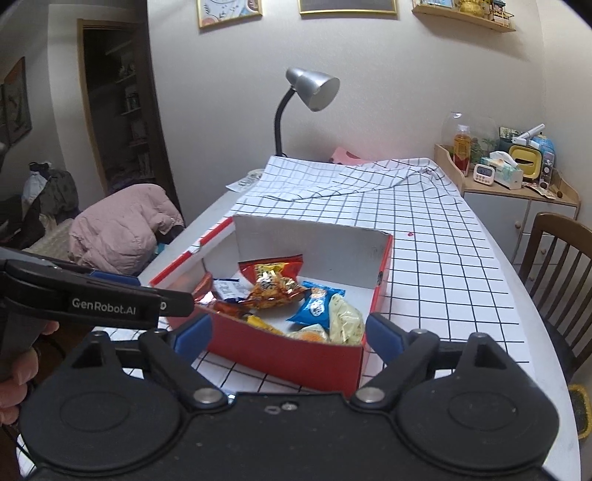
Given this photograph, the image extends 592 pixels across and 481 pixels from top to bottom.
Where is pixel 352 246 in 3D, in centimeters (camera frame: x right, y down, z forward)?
(9.5, -0.8, 41.9)

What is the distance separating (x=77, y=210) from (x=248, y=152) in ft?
4.79

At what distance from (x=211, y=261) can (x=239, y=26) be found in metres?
1.06

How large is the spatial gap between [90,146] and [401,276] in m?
2.31

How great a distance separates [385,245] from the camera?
1.288ft

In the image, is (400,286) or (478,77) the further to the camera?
(478,77)

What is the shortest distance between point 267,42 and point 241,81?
20.6 centimetres

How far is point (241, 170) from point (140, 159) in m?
2.53

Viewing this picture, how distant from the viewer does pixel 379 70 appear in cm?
87.3

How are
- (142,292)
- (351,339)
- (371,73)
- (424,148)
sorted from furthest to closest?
(424,148) > (371,73) > (351,339) > (142,292)

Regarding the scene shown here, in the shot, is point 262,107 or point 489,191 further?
point 262,107

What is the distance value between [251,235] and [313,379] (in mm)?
286

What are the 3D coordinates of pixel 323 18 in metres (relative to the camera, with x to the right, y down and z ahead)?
(0.131, -0.926, 0.796)

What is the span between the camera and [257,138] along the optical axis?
44.59 inches

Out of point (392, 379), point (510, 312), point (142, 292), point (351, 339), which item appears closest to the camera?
point (392, 379)

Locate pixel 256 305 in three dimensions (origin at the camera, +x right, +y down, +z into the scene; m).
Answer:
(-0.051, 0.080, 0.401)

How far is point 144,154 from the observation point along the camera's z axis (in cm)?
289.3

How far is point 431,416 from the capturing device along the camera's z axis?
4.5 centimetres

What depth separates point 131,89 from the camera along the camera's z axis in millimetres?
2463

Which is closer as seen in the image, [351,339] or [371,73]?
[351,339]

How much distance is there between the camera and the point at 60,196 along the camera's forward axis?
1.40 m

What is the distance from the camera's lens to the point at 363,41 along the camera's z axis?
2.698ft

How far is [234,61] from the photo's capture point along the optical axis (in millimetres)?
960
